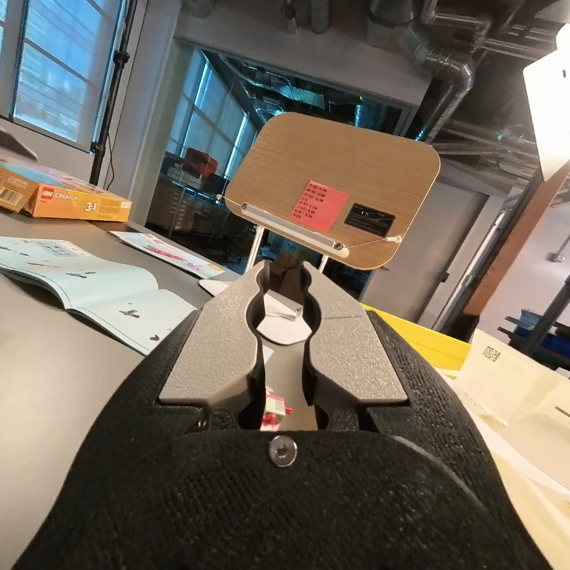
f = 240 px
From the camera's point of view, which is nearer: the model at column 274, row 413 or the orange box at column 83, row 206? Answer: the model
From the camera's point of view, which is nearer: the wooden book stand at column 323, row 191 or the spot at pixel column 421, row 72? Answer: the wooden book stand at column 323, row 191
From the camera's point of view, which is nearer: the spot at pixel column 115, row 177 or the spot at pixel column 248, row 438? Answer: the spot at pixel column 248, row 438
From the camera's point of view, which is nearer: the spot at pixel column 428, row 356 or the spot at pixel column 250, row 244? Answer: the spot at pixel column 428, row 356
